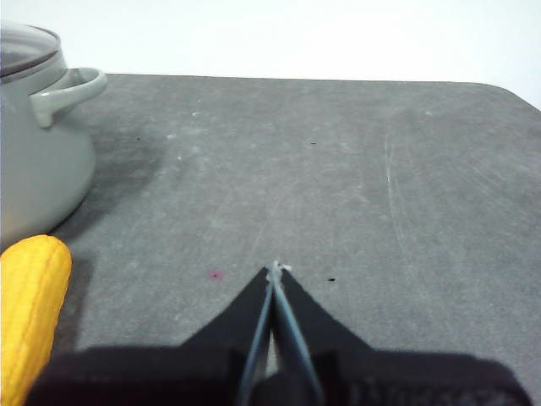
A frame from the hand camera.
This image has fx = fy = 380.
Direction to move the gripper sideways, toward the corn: left.
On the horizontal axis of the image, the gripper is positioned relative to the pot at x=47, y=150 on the right.
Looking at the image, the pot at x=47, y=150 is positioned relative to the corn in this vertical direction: up.
